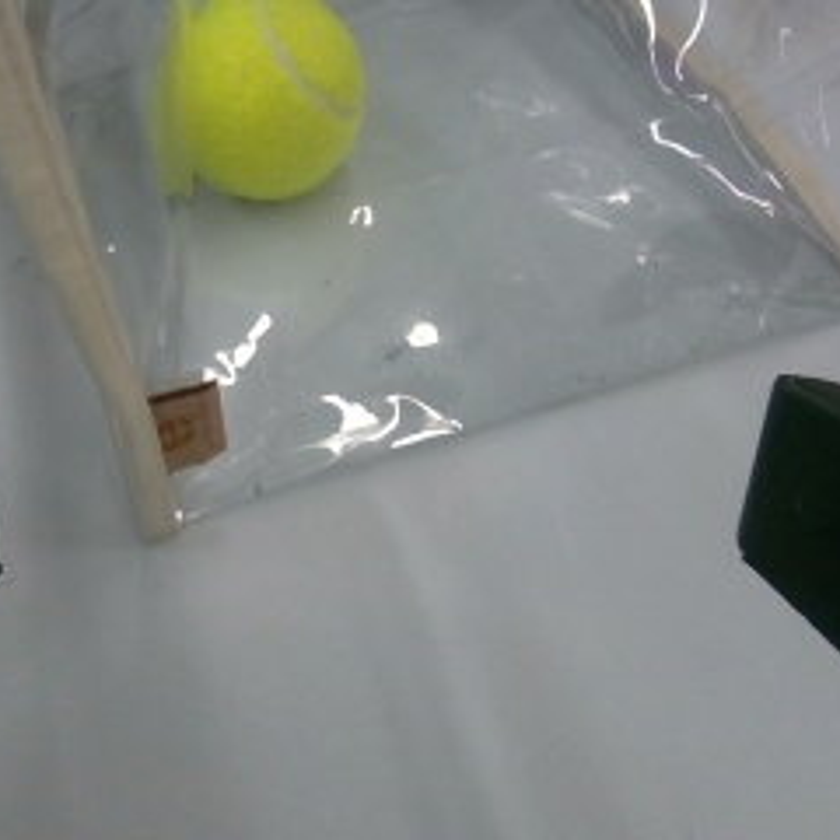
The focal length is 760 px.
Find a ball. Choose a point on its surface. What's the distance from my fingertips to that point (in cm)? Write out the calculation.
Where the fingertips would meet: at (370, 463), depth ≈ 11.2 cm
Ball: at (260, 85), depth ≈ 23.1 cm
Ahead = object depth − fingertip depth = 23.1 − 11.2 = 11.9 cm
Right of the fingertips ≈ -2.4 cm
Down from the fingertips ≈ -10.8 cm
Straight-line distance = √(ahead² + right² + down²) = √(11.9² + (-2.4)² + (-10.8)²) = 16.2 cm
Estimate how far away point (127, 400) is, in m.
0.163
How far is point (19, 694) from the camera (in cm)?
20.2
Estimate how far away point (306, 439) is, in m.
0.232
